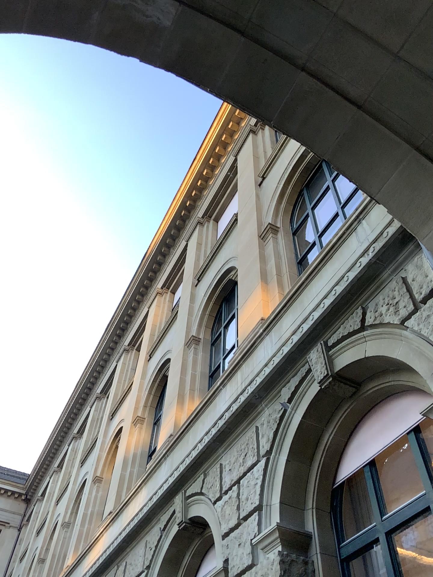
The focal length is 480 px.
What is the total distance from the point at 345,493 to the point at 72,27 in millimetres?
4605

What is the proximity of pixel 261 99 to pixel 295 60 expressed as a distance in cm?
28

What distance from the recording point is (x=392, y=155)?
9.10 ft

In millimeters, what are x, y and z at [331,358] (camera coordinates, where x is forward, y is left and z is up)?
(4816, -1162, -755)

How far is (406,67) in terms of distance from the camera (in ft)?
8.65

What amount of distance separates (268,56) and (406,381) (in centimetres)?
296

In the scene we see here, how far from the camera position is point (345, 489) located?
15.8ft

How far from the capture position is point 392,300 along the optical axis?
4262 millimetres

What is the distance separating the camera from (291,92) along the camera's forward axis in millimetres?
2885

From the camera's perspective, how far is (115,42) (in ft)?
8.05

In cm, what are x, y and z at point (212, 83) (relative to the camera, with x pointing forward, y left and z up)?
(284, 2, 118)

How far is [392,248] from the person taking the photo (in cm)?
442

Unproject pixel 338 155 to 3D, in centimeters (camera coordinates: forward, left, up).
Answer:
(294, -75, 78)

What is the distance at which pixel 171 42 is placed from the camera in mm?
2588

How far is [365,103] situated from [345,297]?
249 cm

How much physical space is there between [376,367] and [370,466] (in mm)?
954

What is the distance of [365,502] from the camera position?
4.39 metres
